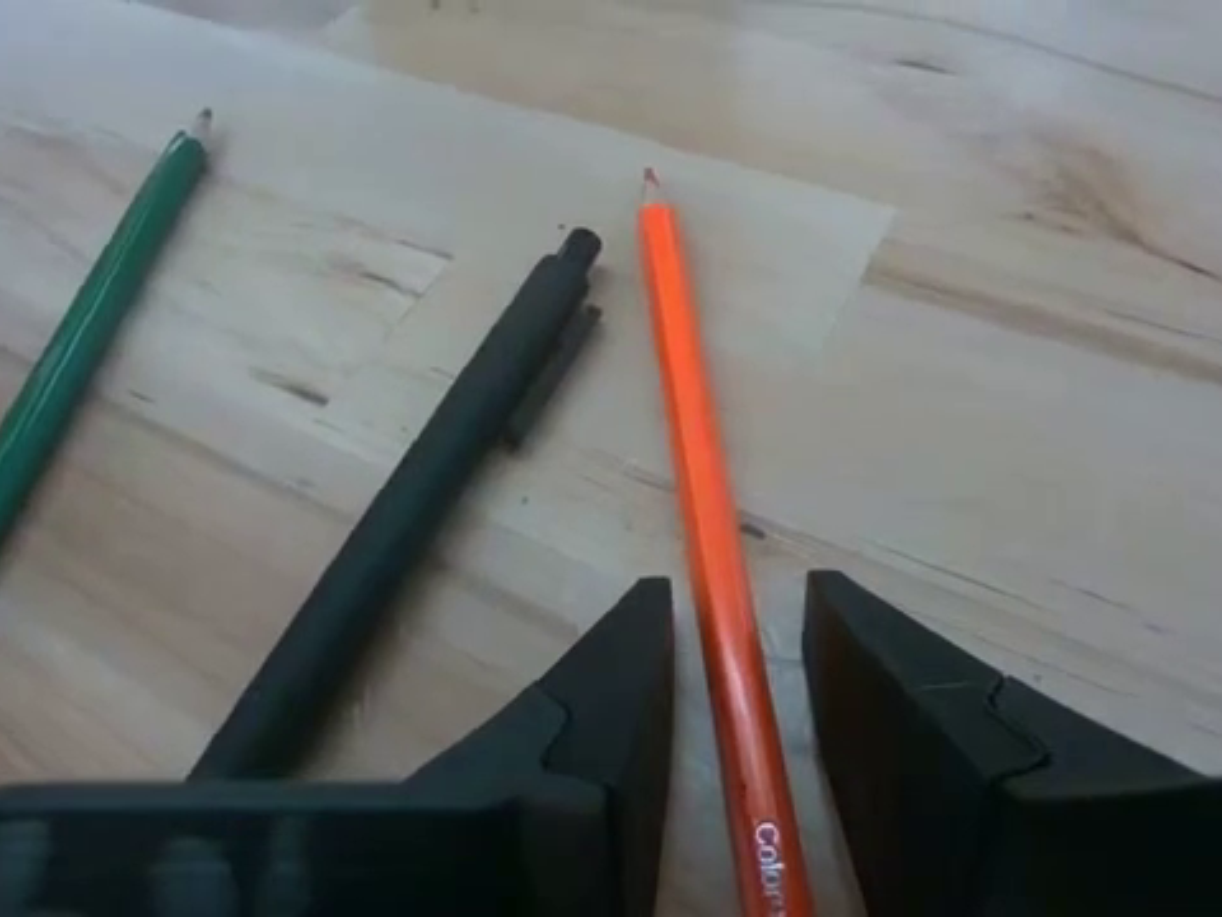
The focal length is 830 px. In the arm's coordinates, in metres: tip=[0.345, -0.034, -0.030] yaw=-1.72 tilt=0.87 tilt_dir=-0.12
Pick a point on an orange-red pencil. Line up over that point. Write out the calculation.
Orange-red pencil: pixel (686, 383)
Spot straight below the gripper: (741, 607)
Gap right in the picture ~ -0.006 m
Gap up in the picture ~ 0.036 m
Picture right, in the arm's axes = (cos(yaw), sin(yaw)) = (cos(-1.72), sin(-1.72)) = (-0.149, -0.989)
Picture up, in the arm's axes = (-sin(yaw), cos(yaw)) = (0.989, -0.149)
Move = gap right * picture right + gap up * picture up = -0.006 * (-0.149, -0.989) + 0.036 * (0.989, -0.149) = (0.036, 0.001) m
New position = tip + move = (0.345, -0.034) + (0.036, 0.001) = (0.381, -0.033) m
Length of the move = sqrt(0.036**2 + 0.001**2) = 0.036 m
Lined up before moving (within 0.02 m)? 0.036 >= 0.02, so no
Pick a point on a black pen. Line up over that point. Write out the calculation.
Black pen: pixel (418, 485)
Spot straight below the gripper: (741, 607)
Gap right in the picture ~ -0.046 m
Gap up in the picture ~ 0.018 m
Picture right, in the arm's axes = (cos(yaw), sin(yaw)) = (cos(-1.72), sin(-1.72)) = (-0.149, -0.989)
Picture up, in the arm's axes = (-sin(yaw), cos(yaw)) = (0.989, -0.149)
Move = gap right * picture right + gap up * picture up = -0.046 * (-0.149, -0.989) + 0.018 * (0.989, -0.149) = (0.025, 0.043) m
New position = tip + move = (0.345, -0.034) + (0.025, 0.043) = (0.370, 0.009) m
Length of the move = sqrt(0.025**2 + 0.043**2) = 0.050 m
Lined up before moving (within 0.02 m)? 0.050 >= 0.02, so no
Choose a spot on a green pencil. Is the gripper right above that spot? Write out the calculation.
Green pencil: pixel (24, 434)
Spot straight below the gripper: (741, 607)
Gap right in the picture ~ -0.115 m
Gap up in the picture ~ 0.032 m
Picture right, in the arm's axes = (cos(yaw), sin(yaw)) = (cos(-1.72), sin(-1.72)) = (-0.149, -0.989)
Picture up, in the arm's axes = (-sin(yaw), cos(yaw)) = (0.989, -0.149)
Move = gap right * picture right + gap up * picture up = -0.115 * (-0.149, -0.989) + 0.032 * (0.989, -0.149) = (0.049, 0.109) m
New position = tip + move = (0.345, -0.034) + (0.049, 0.109) = (0.394, 0.075) m
Length of the move = sqrt(0.049**2 + 0.109**2) = 0.120 m
Lined up (within 0.02 m)? 0.120 >= 0.02, so no
